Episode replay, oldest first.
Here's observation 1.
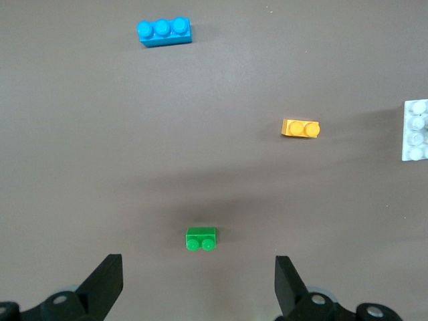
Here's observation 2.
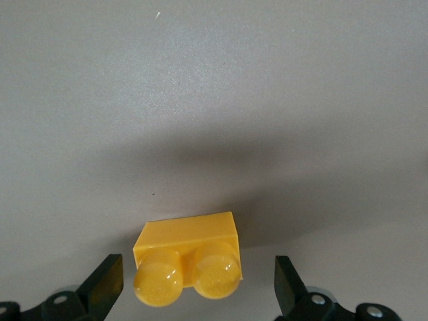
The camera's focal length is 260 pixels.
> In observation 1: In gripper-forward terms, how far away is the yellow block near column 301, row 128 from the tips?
about 33.8 centimetres
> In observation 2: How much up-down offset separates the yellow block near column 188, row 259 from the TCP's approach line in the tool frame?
up 0.7 centimetres
